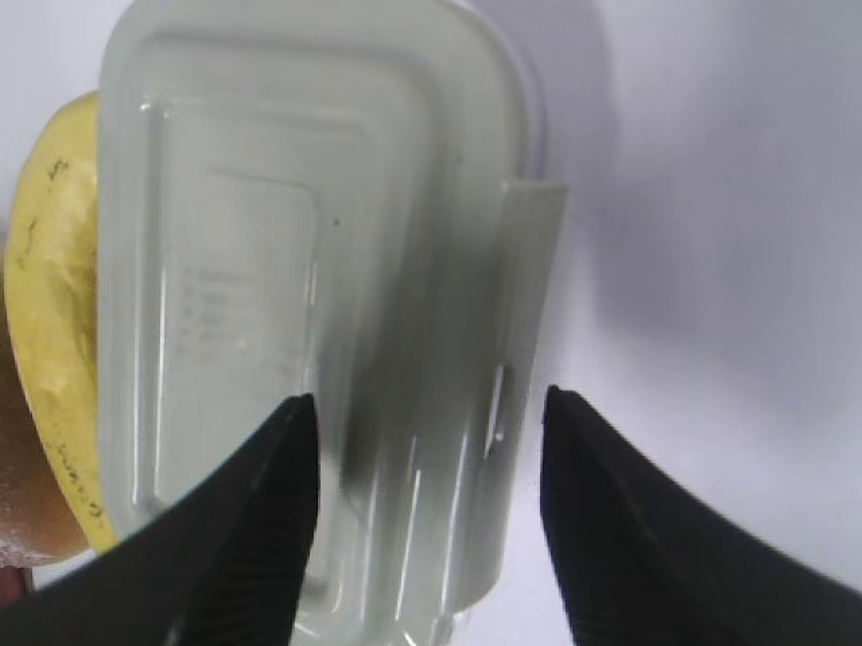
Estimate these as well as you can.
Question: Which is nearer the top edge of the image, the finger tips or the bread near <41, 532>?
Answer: the finger tips

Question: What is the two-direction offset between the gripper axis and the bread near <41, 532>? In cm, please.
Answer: 12.9 cm to the left; 9.1 cm down

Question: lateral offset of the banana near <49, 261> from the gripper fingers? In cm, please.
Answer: 11.4 cm to the left

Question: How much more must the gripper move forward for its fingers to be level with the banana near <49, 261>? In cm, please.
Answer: 9.3 cm

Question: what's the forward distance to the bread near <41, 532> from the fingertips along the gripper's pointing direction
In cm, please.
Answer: 7.5 cm

